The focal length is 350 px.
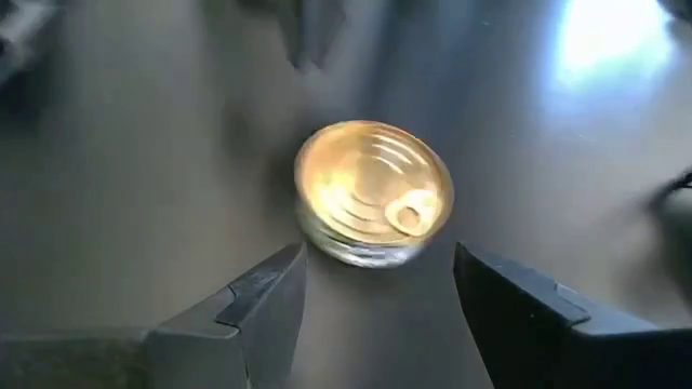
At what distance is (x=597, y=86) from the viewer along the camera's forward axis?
1.163ft

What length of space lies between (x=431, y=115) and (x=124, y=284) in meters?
0.242

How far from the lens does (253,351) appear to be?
2.48 inches

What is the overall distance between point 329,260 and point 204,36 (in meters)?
0.239

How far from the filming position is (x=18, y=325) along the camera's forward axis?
6.25 inches

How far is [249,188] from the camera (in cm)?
22.1

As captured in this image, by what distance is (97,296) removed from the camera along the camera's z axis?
0.170 m

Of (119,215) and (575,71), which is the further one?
(575,71)

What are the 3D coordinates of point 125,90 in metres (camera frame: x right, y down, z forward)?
(-0.166, -0.077, 0.255)

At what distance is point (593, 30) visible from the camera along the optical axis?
429mm

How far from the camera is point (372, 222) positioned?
18.1cm

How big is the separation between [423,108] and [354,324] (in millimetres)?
188

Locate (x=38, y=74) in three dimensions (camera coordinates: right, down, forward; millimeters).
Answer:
(-228, -88, 252)

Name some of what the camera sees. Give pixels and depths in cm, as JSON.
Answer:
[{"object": "can", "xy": [372, 193], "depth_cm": 19.2}]

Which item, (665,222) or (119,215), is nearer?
(119,215)

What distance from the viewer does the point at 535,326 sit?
0.066 metres

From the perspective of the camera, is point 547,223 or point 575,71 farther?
point 575,71

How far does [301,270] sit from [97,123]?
0.722ft
